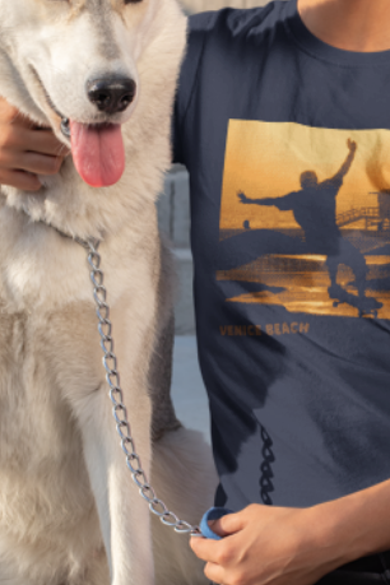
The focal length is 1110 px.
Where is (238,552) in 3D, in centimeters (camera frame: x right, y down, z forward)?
(6, 33, 144)

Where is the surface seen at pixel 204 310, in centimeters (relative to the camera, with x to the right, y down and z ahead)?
(2, 3, 170)

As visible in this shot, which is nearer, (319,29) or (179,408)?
(319,29)

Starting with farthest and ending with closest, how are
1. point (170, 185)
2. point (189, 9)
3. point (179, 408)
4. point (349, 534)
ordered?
point (189, 9) → point (170, 185) → point (179, 408) → point (349, 534)

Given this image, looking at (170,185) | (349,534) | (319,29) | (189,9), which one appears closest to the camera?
(349,534)

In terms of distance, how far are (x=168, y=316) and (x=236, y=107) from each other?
1.68ft

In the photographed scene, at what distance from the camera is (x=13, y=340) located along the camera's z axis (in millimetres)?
1812

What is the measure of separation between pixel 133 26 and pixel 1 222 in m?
0.39

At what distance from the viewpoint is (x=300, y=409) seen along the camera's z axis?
5.16 ft

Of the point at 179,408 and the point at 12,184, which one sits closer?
the point at 12,184

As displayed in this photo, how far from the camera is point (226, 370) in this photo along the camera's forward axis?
166 centimetres

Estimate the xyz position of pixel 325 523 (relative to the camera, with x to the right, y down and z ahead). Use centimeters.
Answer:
(17, 29, 142)

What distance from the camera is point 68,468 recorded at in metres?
1.94

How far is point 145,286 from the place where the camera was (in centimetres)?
188

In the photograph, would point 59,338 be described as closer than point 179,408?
Yes

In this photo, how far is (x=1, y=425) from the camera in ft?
6.23

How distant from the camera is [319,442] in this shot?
1548 mm

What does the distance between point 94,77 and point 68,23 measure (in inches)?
6.3

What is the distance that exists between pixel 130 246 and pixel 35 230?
0.16 m

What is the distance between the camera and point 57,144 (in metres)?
1.81

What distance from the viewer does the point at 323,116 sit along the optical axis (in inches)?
64.6

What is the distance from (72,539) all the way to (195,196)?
678 millimetres

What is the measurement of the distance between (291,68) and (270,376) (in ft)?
1.55
